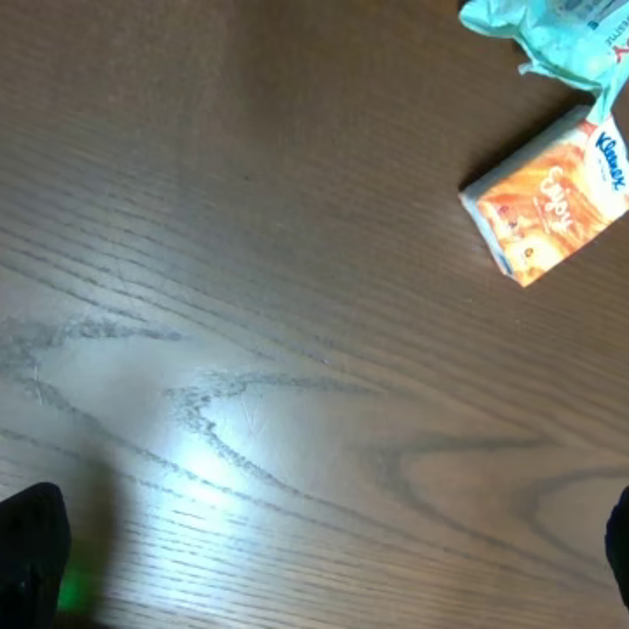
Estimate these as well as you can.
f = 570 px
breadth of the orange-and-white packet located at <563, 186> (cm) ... 7.5
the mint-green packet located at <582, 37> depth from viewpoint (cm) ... 23.0
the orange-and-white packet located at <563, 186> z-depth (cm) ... 25.7
